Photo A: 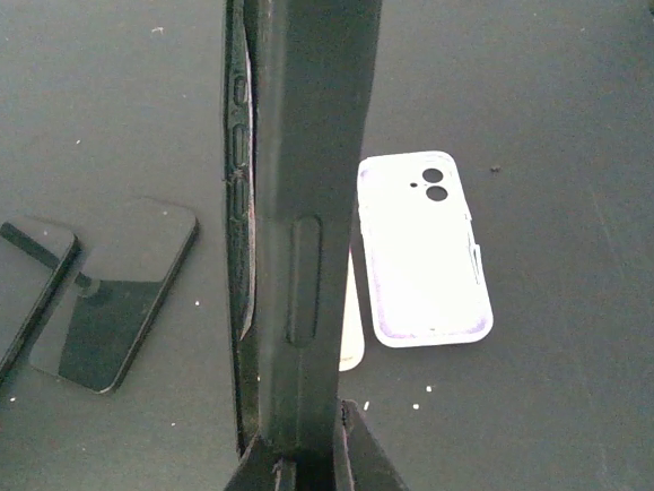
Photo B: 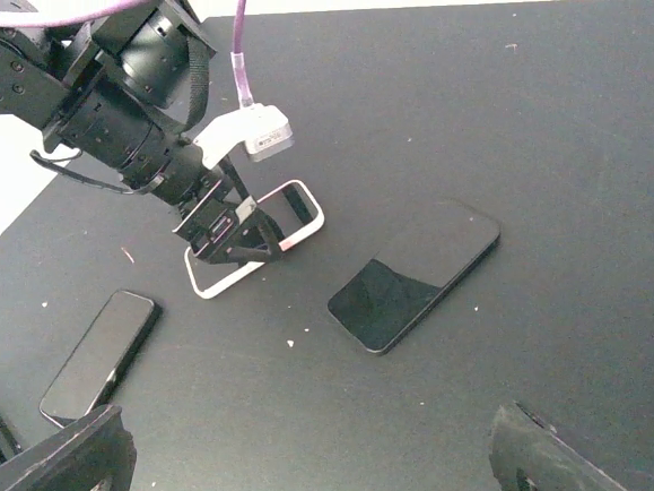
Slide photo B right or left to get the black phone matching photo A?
Left
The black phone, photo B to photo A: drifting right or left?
Left
